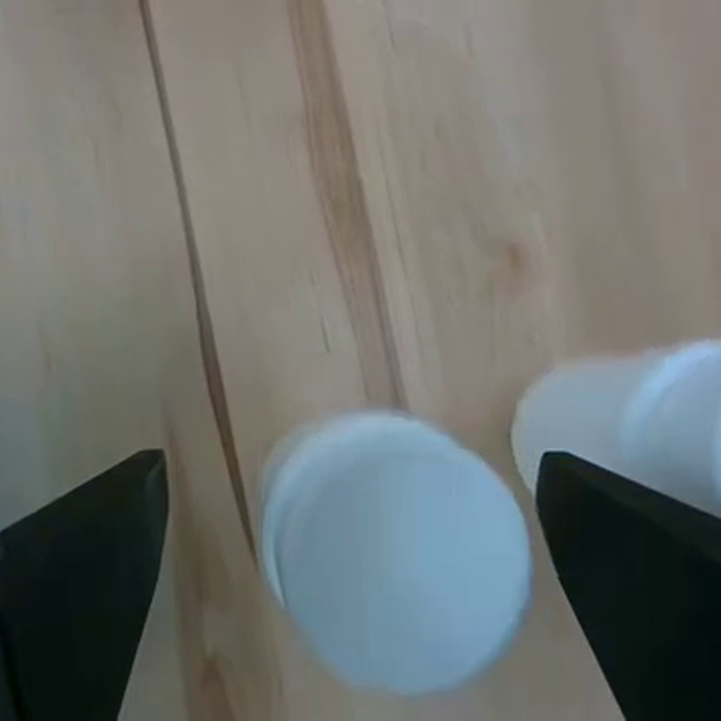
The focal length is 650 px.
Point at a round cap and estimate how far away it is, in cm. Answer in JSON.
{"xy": [397, 561], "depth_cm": 9.3}
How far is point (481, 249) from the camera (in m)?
0.17
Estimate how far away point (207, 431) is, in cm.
16.3
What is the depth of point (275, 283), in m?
0.17
